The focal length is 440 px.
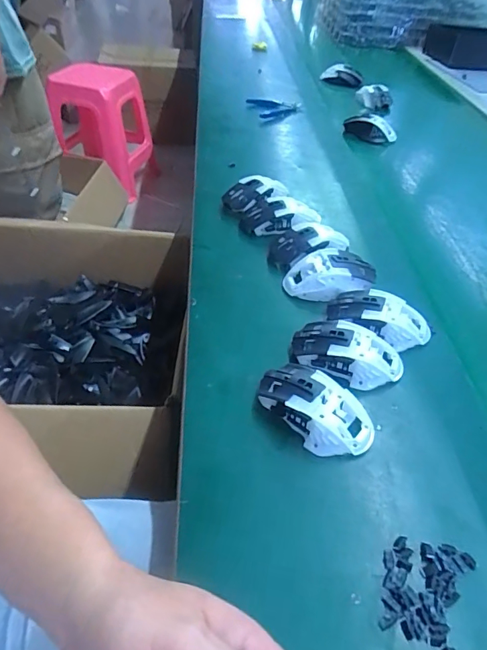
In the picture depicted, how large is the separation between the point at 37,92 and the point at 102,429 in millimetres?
829

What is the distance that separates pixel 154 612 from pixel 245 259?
465mm

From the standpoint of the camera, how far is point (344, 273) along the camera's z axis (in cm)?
53.4

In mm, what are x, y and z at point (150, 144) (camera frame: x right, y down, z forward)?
(-448, -874, 2186)

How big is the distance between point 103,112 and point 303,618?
2057mm

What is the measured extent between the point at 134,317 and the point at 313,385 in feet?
1.416

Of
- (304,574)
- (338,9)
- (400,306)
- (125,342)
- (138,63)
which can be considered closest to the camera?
(304,574)

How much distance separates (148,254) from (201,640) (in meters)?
0.689

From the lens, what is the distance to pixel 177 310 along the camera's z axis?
31.63 inches

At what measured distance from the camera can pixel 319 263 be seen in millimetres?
549

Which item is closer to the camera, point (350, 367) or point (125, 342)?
point (350, 367)

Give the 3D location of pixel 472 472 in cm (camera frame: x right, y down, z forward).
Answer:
(20.4, 13.2, 38.0)

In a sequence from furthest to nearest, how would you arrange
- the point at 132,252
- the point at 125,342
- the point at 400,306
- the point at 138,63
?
1. the point at 138,63
2. the point at 132,252
3. the point at 125,342
4. the point at 400,306

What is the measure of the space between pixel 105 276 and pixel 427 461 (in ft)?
2.179

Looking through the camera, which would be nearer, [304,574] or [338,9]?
[304,574]

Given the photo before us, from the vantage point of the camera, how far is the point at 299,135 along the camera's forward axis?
89.1 centimetres

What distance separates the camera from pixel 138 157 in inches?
85.16

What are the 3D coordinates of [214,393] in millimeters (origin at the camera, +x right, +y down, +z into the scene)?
(-29, 70, 450)

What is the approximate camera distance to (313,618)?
12.01 inches

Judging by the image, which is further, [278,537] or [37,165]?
[37,165]

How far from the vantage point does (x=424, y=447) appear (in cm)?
39.8

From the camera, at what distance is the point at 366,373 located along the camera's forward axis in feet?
1.435

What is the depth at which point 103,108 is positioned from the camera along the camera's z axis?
6.269 feet
